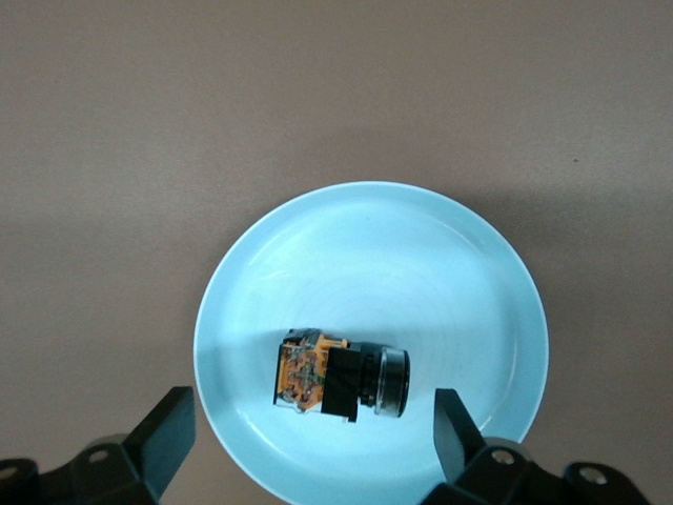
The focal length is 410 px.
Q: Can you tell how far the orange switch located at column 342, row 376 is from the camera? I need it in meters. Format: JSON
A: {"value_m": 0.202}
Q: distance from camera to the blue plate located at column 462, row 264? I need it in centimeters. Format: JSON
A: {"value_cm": 21.7}
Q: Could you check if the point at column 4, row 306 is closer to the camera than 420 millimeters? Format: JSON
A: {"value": true}
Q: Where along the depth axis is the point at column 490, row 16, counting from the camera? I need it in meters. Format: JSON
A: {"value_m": 0.210}
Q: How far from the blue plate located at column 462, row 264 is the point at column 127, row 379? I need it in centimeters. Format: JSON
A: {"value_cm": 20.2}
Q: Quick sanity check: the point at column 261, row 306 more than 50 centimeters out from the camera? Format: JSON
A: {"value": false}
